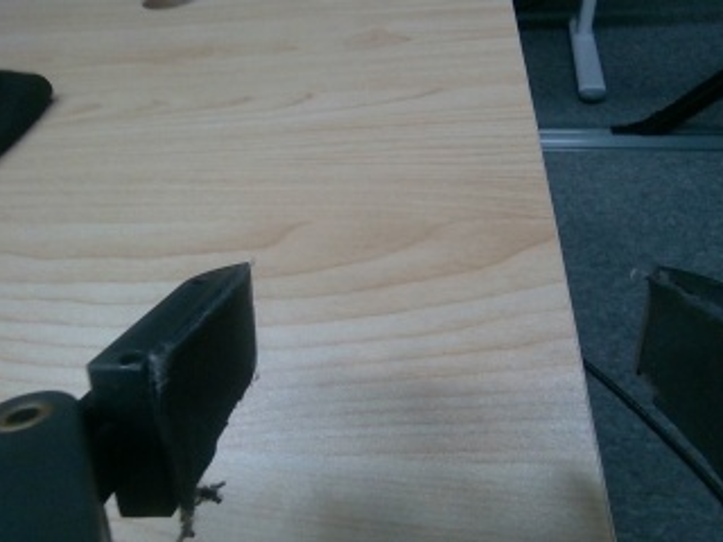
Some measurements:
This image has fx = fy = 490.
Operator: Range to the grey floor at (710, 215)? Reply in plain English.
Robot: The grey floor at (710, 215) is at a depth of 946 mm.
Operator: i need the depth for pixel (333, 86)
Reply in plain English.
Robot: Pixel (333, 86) has a depth from the camera of 256 mm.
Operator: Judging from the image, how far is pixel (446, 206) from the grey floor at (710, 215)? Reply in plain English.
Robot: Pixel (446, 206) and the grey floor at (710, 215) sit about 1024 mm from each other.
Operator: Could you estimate how far pixel (12, 321) is from the camera? Reply in plain English.
Robot: Seen from the camera, pixel (12, 321) lies at a depth of 173 mm.
Operator: Are the camera and pixel (430, 177) separated by more than 160 mm?
Robot: yes
Operator: How far back from the lens is pixel (446, 206)? Reply in plain English.
Robot: The camera sees pixel (446, 206) at a depth of 184 mm.
Operator: What's nearer the camera in this picture, pixel (428, 470) or pixel (520, 57)? Reply in plain English.
Robot: Between pixel (428, 470) and pixel (520, 57), the one that comes first in depth is pixel (428, 470).
Operator: depth from camera for pixel (37, 30)
Reply in plain English.
Robot: The camera sees pixel (37, 30) at a depth of 373 mm.
